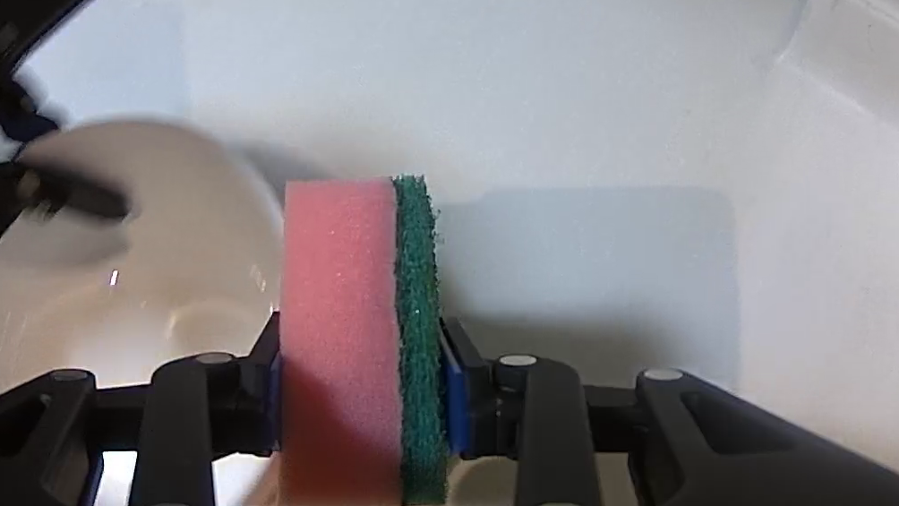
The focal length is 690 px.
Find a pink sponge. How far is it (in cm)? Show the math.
Pixel: (341, 410)
Edge pixels: (280, 343), (398, 343)
Apparent span = 398 - 280 = 118 px
Actual span ≈ 2.0 cm
Depth = focal length × actual span / apparent span = 690 × 2.0 / 118 = 11.7 cm
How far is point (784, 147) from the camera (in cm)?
25.1
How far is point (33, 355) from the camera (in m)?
0.228
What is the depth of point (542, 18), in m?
0.309
